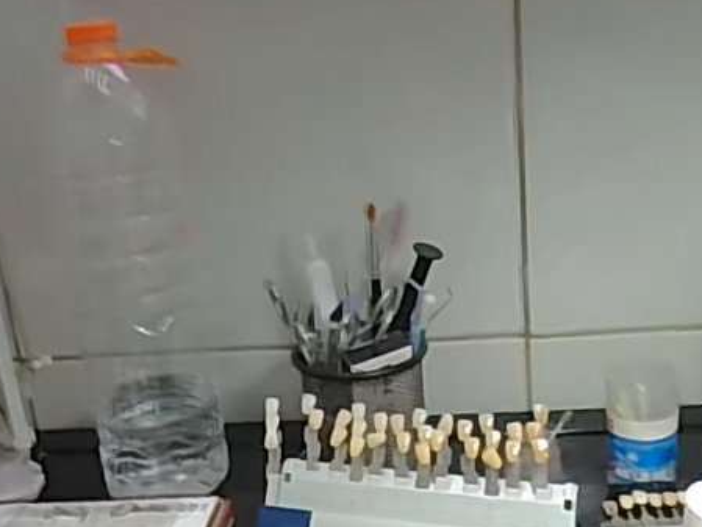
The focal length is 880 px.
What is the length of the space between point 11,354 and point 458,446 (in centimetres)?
29.3

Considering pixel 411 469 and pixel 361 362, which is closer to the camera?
pixel 411 469

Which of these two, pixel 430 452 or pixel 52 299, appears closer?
pixel 430 452

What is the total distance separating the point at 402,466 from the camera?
1.614 feet

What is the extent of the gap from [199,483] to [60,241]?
0.19 meters

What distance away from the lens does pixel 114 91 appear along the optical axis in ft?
1.78

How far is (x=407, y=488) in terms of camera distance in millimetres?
486

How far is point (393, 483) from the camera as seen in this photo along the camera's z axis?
1.604ft

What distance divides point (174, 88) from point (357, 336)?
7.73 inches

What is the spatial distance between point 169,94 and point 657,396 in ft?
1.19

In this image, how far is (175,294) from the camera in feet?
1.91

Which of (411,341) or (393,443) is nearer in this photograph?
(393,443)

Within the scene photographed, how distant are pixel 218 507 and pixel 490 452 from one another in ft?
0.55

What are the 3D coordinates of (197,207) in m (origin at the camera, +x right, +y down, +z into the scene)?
(-0.102, -0.037, 0.586)

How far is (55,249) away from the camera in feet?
1.89

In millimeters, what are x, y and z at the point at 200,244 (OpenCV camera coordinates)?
(-100, -13, 589)

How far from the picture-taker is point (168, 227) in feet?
1.88

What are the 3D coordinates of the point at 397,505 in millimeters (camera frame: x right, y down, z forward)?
(26, 134, 484)

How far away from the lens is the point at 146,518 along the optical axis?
51.8 centimetres

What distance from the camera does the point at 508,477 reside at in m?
0.47

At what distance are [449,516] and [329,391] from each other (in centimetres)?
12.8
